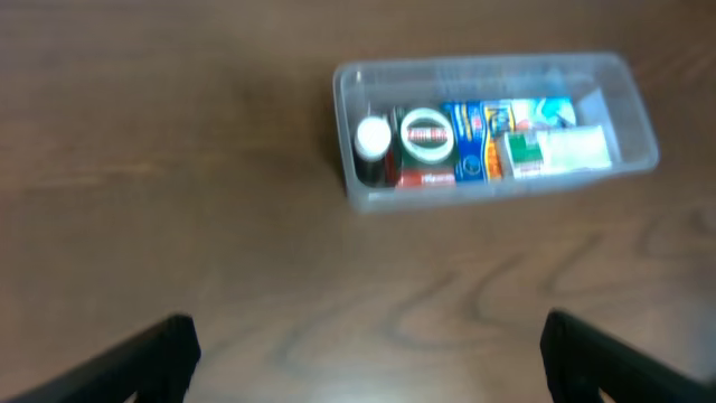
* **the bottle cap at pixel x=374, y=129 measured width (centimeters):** 3.0
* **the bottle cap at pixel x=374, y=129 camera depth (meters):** 0.303
